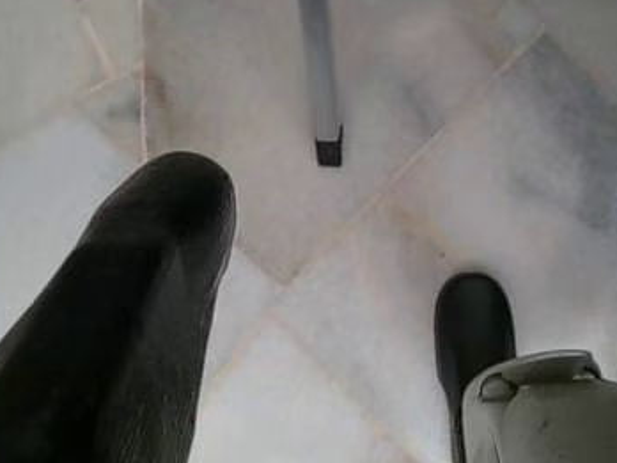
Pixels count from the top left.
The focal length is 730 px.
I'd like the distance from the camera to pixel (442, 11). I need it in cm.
63
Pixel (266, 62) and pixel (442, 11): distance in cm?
17
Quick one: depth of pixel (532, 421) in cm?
29
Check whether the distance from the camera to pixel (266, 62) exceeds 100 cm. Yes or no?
No
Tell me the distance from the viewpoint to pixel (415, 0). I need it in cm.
64
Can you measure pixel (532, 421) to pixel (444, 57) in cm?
42
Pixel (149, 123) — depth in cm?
67
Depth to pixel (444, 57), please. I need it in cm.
63
